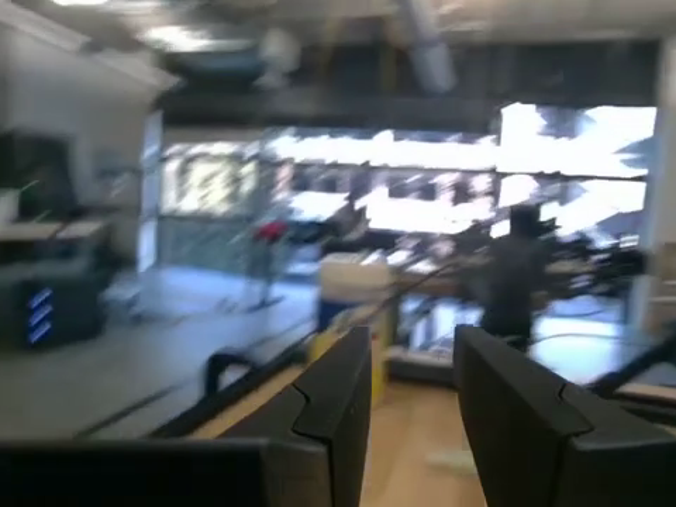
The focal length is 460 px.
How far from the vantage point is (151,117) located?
14.615 ft

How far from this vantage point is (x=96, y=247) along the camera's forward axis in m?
3.95

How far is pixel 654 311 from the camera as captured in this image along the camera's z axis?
305.3 cm

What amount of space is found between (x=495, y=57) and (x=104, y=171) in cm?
347.5

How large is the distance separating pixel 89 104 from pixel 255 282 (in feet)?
6.75

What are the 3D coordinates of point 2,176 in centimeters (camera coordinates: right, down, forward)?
(-241.1, -55.2, 346.7)

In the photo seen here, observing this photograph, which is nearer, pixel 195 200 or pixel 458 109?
pixel 458 109

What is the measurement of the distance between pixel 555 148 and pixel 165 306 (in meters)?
3.72

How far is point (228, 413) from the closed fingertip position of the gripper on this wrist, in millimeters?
573

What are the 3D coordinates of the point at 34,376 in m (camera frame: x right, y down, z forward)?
(-1.806, 0.738, 2.848)

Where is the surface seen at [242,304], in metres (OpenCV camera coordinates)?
(-0.889, 0.487, 4.400)

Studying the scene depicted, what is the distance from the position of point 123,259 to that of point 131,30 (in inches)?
82.06

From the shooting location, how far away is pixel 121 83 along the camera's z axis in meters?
4.25

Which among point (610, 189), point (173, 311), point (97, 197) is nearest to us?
point (610, 189)

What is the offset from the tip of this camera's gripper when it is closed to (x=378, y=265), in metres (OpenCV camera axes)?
(0.039, -0.003, 0.534)

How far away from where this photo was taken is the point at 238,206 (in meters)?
4.47

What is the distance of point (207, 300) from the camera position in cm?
447.2

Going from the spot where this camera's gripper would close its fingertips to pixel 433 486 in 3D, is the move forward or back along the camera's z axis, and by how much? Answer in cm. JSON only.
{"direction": "forward", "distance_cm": 36.0}

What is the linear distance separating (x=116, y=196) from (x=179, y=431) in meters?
4.03

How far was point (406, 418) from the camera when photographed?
62.6 centimetres

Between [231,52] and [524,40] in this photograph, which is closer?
[524,40]

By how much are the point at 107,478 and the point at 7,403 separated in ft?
10.07

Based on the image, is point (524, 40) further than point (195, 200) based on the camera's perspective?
No

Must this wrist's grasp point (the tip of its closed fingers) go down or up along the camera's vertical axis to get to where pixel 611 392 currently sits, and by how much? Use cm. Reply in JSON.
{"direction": "down", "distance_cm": 19.5}

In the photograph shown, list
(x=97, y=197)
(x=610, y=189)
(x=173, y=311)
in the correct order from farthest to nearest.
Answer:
(x=173, y=311), (x=97, y=197), (x=610, y=189)

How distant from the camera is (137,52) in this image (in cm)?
440.4

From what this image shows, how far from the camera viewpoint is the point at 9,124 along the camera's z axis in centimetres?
354.9
